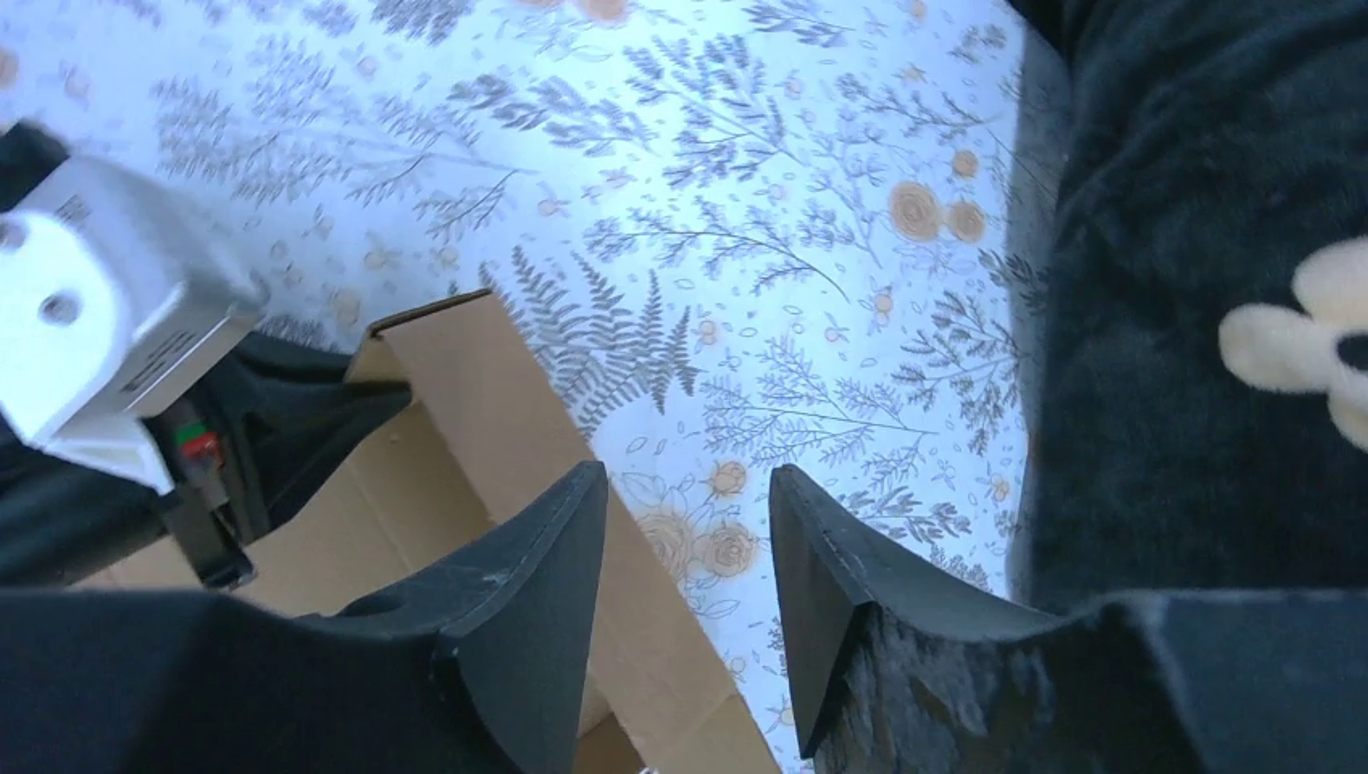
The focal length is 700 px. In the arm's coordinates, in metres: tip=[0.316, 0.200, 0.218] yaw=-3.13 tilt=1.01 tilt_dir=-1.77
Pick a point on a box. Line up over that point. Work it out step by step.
Box: at (468, 455)
Going straight down, the gripper lands at: (552, 472)
Offset right in the picture ~ -0.043 m
Offset up in the picture ~ 0.006 m
Picture right, in the arm's axes = (cos(yaw), sin(yaw)) = (cos(-3.13), sin(-3.13)) = (-1.000, -0.012)
Picture up, in the arm's axes = (-sin(yaw), cos(yaw)) = (0.012, -1.000)
Move = offset right * picture right + offset up * picture up = -0.043 * (-1.000, -0.012) + 0.006 * (0.012, -1.000) = (0.043, -0.005) m
Goal = tip + move = (0.316, 0.200) + (0.043, -0.005) = (0.359, 0.195) m
Distance to move = sqrt(0.043**2 + (-0.005)**2) = 0.043 m
Lined up before moving (within 0.02 m)? 0.043 >= 0.02, so no
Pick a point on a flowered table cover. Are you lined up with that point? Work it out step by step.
Flowered table cover: at (733, 181)
Going straight down, the gripper lands at: (552, 472)
Offset right in the picture ~ 0.100 m
Offset up in the picture ~ 0.167 m
Picture right, in the arm's axes = (cos(yaw), sin(yaw)) = (cos(-3.13), sin(-3.13)) = (-1.000, -0.012)
Picture up, in the arm's axes = (-sin(yaw), cos(yaw)) = (0.012, -1.000)
Move = offset right * picture right + offset up * picture up = 0.100 * (-1.000, -0.012) + 0.167 * (0.012, -1.000) = (-0.098, -0.168) m
Goal = tip + move = (0.316, 0.200) + (-0.098, -0.168) = (0.218, 0.032) m
Distance to move = sqrt((-0.098)**2 + (-0.168)**2) = 0.194 m
Lined up (within 0.02 m)? 0.194 >= 0.02, so no
